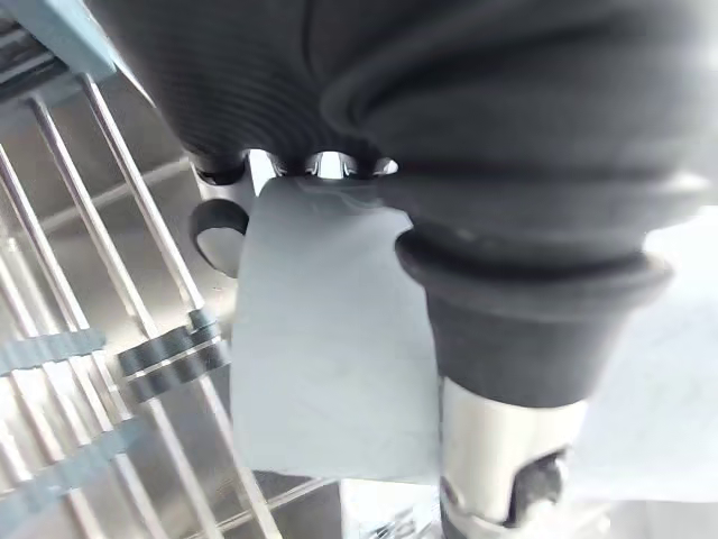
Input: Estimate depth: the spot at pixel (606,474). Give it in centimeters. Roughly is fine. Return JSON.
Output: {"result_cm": 9}
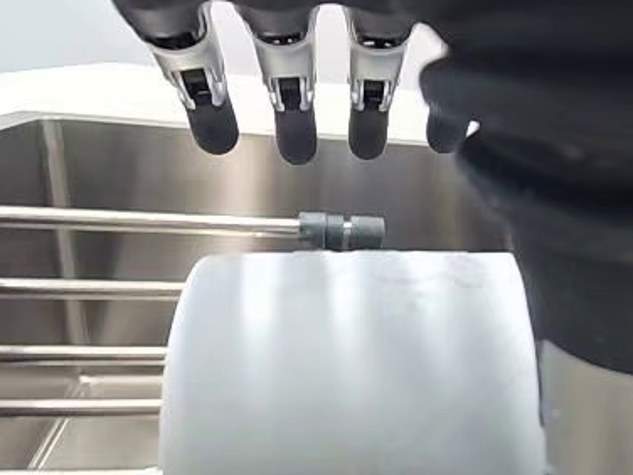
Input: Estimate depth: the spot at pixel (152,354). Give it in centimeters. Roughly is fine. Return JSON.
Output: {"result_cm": 18}
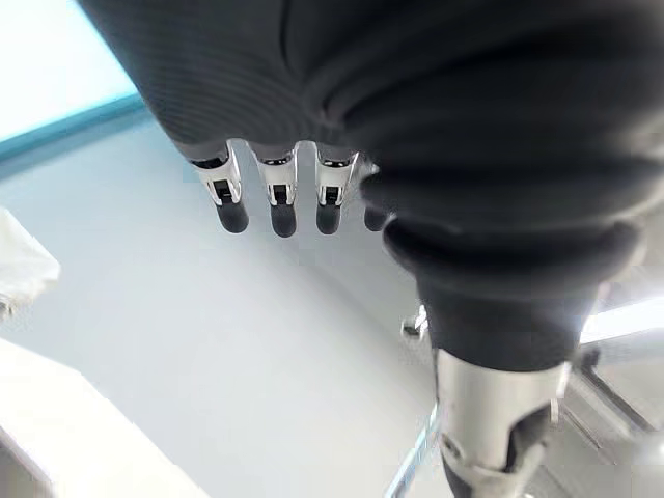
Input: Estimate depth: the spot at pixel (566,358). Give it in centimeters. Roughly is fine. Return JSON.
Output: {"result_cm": 8}
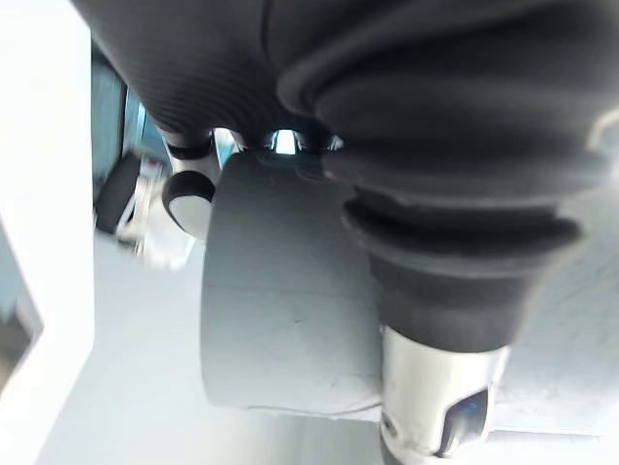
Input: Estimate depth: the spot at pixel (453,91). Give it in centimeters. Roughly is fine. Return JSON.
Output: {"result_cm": 4}
